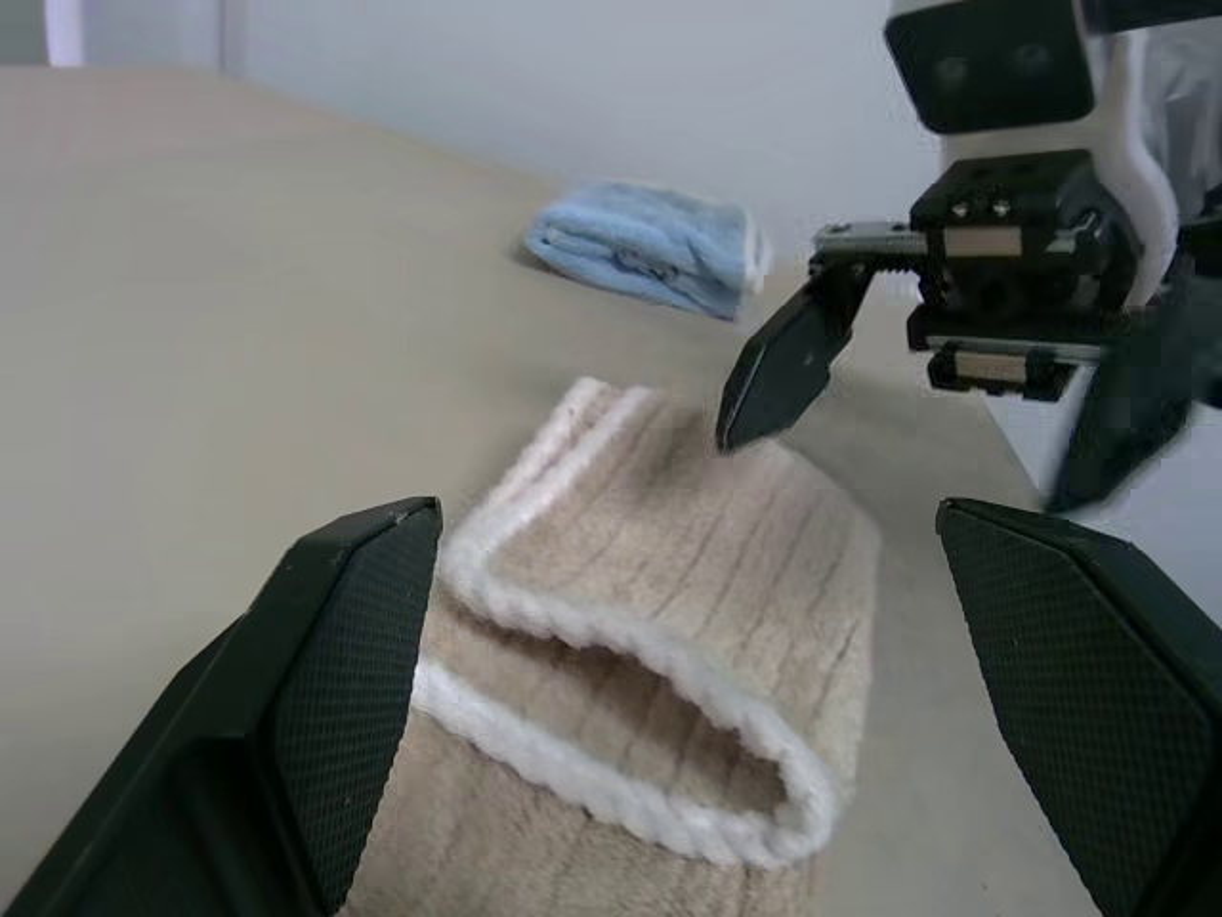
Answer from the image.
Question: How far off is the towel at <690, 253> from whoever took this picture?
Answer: 458 mm.

